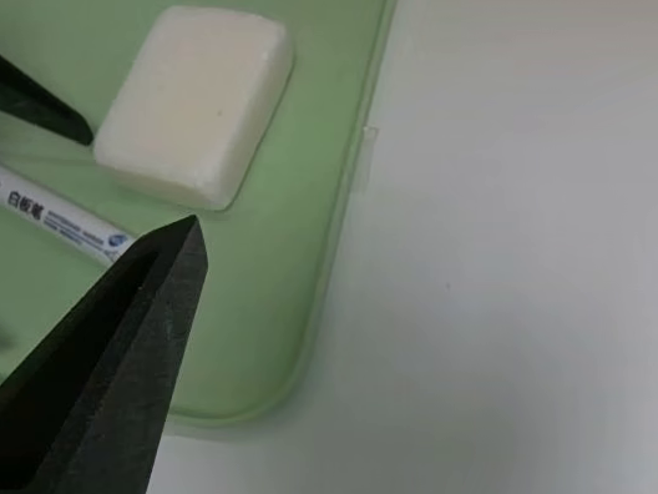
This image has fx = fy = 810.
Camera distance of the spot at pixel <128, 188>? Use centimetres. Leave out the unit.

36.7

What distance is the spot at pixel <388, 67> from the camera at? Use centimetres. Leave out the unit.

36.8

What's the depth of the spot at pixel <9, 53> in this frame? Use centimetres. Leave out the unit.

41.6

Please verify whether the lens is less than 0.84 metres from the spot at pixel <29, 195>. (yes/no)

yes

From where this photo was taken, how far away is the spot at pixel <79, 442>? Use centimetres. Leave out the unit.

8.0

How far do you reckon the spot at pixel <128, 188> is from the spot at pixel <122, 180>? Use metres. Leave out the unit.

0.017

